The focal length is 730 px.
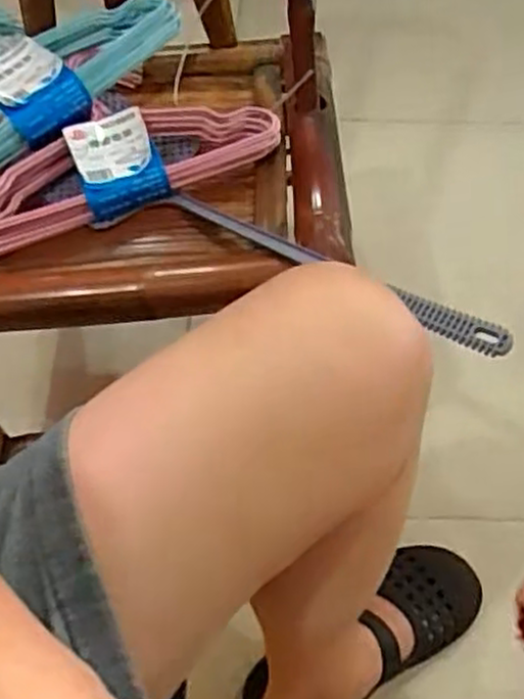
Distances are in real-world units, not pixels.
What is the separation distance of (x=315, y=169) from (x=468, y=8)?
0.846 m

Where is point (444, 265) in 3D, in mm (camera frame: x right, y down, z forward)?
(248, -114, 961)

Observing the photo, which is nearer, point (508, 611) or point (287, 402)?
point (287, 402)

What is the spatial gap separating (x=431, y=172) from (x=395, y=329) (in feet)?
2.217

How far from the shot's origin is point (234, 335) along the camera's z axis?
409mm

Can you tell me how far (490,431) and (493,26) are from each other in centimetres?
82.2

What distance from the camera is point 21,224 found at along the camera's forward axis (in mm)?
632

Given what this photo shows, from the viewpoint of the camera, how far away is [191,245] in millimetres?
634

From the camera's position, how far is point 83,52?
702 mm

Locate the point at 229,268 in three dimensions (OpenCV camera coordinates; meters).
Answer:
(-0.026, -0.068, 0.601)

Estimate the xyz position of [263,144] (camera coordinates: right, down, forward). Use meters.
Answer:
(0.001, -0.184, 0.639)

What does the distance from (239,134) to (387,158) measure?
1.467 feet

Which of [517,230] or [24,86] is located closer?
[24,86]

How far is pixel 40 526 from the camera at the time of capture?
0.420 m

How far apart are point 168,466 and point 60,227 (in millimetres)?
301

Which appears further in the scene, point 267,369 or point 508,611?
point 508,611

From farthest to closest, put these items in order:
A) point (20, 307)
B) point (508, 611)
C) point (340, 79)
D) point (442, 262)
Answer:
1. point (340, 79)
2. point (442, 262)
3. point (508, 611)
4. point (20, 307)

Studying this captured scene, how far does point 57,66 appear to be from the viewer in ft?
2.108

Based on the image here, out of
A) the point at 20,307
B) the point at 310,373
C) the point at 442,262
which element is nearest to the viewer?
the point at 310,373

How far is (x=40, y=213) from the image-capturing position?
62.8 cm

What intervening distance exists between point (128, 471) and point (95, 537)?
38mm

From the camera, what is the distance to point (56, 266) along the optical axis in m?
0.637

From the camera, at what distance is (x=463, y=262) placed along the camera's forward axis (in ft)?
3.150
